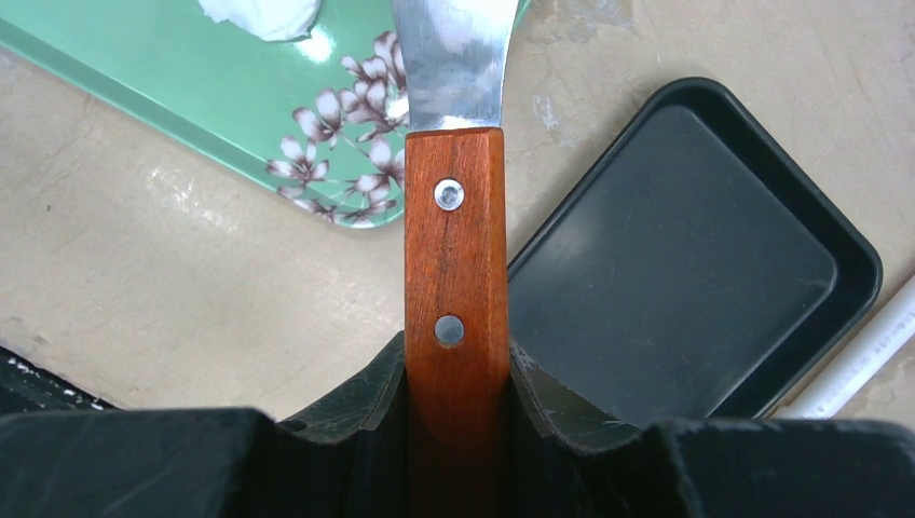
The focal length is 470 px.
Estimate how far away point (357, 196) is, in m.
0.312
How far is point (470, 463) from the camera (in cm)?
10.1
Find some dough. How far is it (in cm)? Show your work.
Pixel: (277, 21)
Edges: (213, 20), (313, 20)
Apparent size = 313 − 213 = 100 px
Physical size ≈ 5.9 cm
Depth = focal length × physical size ÷ apparent size = 470 × 5.9 ÷ 100 = 27.7 cm
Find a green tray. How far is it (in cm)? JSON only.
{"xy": [227, 89], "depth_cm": 28.7}
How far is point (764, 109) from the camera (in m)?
0.326
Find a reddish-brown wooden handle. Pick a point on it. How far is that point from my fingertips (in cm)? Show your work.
Where the fingertips would meet: pixel (460, 348), depth ≈ 14.8 cm
Reddish-brown wooden handle: pixel (455, 240), depth ≈ 10.2 cm
Forward = object depth − fingertip depth = 10.2 − 14.8 = -4.6 cm
Right of the fingertips ≈ 0.0 cm
Down from the fingertips ≈ -3.2 cm
Distance = √(forward² + right² + down²) = √((-4.6)² + 0.0² + (-3.2)²) = 5.6 cm
